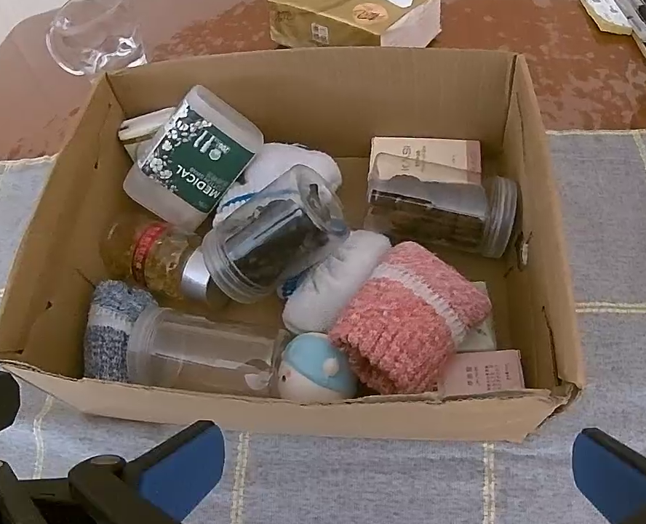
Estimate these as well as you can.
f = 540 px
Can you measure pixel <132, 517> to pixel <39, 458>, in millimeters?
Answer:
323 millimeters or so.
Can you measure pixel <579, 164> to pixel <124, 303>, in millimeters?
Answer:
341 millimeters or so.
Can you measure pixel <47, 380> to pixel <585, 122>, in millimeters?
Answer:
437 millimeters or so.
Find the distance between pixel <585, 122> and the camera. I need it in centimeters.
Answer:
Maybe 41.2 centimeters.
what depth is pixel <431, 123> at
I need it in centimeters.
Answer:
Its depth is about 36.6 centimeters.
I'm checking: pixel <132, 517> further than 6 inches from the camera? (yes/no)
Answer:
no
